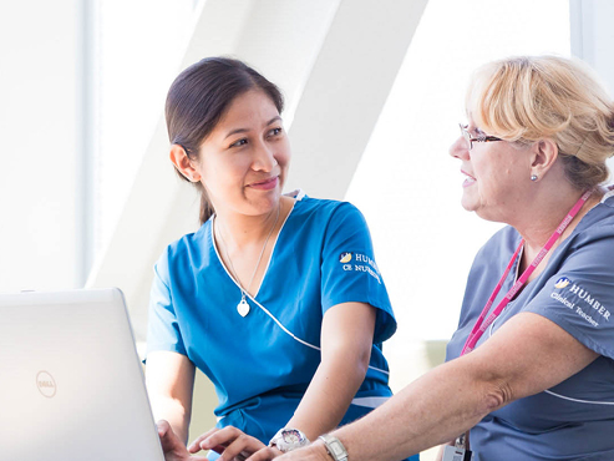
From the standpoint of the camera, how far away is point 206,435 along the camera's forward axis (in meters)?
1.51

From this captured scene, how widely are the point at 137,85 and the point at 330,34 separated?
1729 millimetres

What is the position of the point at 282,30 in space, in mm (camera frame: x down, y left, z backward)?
(-667, 83, -2857)

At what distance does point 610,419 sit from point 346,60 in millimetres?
1522

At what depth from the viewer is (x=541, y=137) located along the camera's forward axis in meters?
1.56

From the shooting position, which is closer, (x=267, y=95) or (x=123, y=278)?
(x=267, y=95)

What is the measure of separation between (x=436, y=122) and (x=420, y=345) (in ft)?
3.60

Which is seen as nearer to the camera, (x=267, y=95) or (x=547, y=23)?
(x=267, y=95)

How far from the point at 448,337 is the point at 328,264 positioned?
34.5 inches

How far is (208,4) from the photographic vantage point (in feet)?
9.31

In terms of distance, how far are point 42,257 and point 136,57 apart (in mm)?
1054

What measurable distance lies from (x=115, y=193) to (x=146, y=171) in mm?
1110

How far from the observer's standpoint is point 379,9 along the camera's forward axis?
257cm

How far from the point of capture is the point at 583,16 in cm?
271

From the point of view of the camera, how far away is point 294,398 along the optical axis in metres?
1.78

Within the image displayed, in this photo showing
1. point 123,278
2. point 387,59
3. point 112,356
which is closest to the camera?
point 112,356

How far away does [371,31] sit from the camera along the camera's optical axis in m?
2.61

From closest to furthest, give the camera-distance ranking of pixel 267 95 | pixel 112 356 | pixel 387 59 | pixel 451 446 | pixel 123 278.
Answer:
1. pixel 112 356
2. pixel 451 446
3. pixel 267 95
4. pixel 387 59
5. pixel 123 278

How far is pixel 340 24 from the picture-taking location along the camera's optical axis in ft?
8.43

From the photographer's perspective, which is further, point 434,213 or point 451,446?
point 434,213

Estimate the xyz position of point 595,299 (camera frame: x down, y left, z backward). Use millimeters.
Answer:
(110, -458, -1361)

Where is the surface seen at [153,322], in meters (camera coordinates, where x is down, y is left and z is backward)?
(0.22, 0.36, -2.01)

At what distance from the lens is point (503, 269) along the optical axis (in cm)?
177
